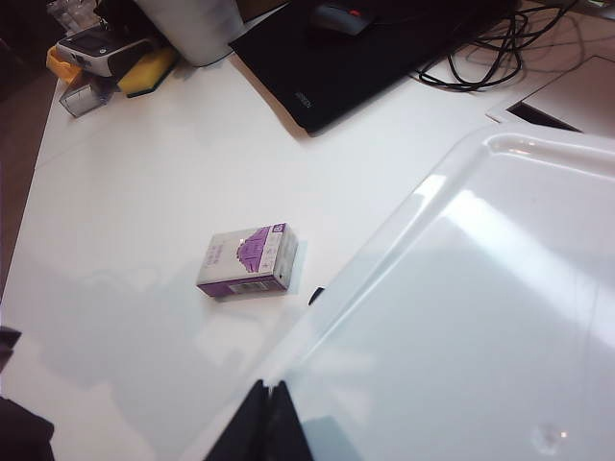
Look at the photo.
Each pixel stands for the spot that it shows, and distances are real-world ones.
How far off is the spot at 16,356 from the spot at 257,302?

About 273mm.

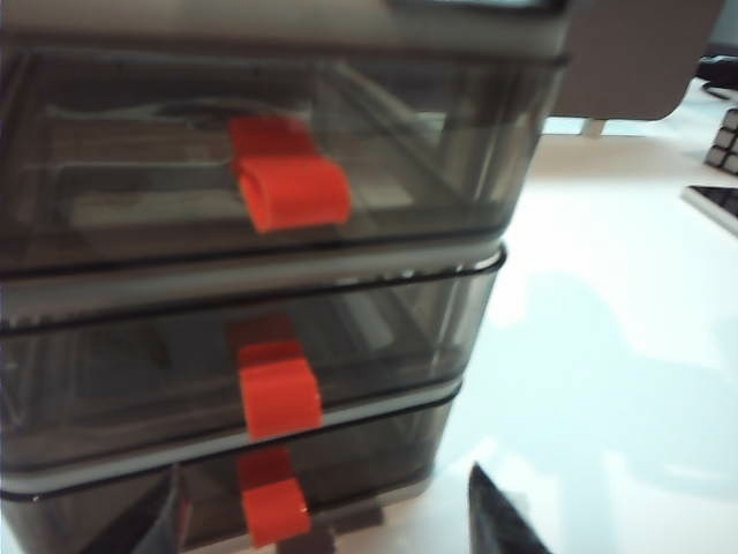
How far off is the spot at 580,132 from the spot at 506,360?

About 421mm.

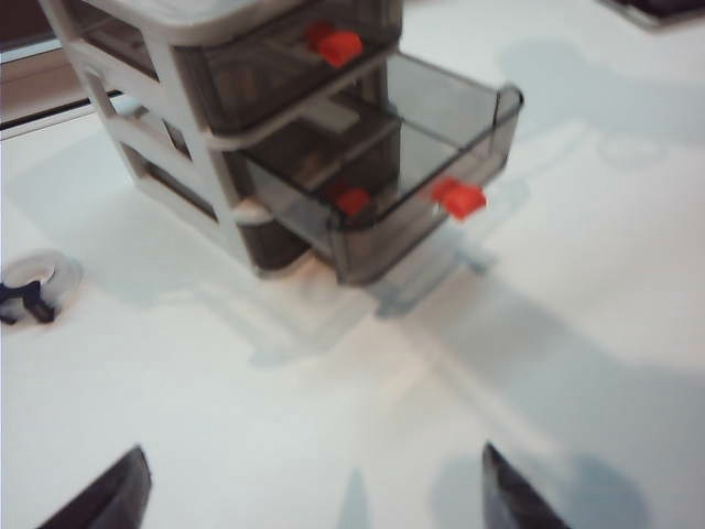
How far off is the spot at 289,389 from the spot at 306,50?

About 164mm.

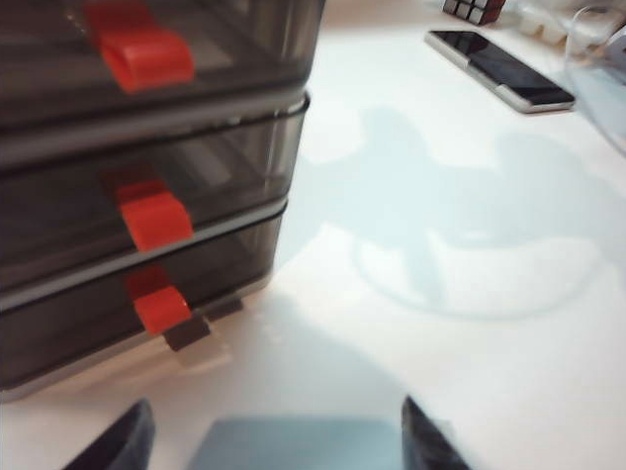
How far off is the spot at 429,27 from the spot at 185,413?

About 523mm.

